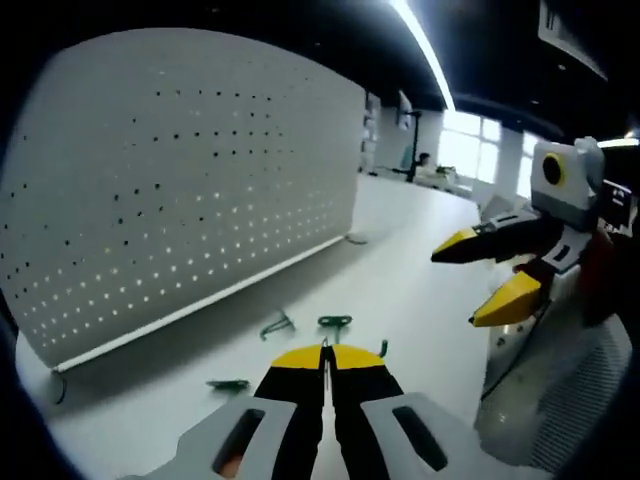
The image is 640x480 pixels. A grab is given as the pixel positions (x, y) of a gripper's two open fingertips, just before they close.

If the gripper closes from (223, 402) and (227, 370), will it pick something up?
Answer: Yes

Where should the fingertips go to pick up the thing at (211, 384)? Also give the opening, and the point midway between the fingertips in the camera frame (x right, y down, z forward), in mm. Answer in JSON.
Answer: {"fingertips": [[226, 396], [227, 376]], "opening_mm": 26, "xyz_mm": [-98, 144, 164]}

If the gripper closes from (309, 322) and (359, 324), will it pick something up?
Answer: Yes

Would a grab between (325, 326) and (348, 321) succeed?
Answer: No

